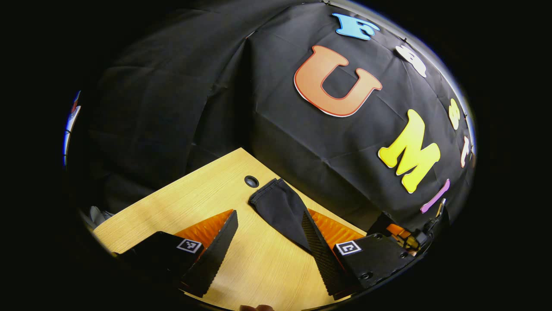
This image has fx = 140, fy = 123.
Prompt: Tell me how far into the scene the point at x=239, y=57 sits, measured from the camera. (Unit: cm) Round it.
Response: roughly 41 centimetres

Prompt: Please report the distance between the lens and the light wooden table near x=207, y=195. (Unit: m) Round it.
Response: roughly 0.31 metres

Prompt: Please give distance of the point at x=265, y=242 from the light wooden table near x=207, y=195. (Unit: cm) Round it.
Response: roughly 20 centimetres

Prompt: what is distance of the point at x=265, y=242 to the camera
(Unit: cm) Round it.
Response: roughly 29 centimetres

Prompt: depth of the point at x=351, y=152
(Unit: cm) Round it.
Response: roughly 45 centimetres

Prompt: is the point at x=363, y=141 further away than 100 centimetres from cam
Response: no

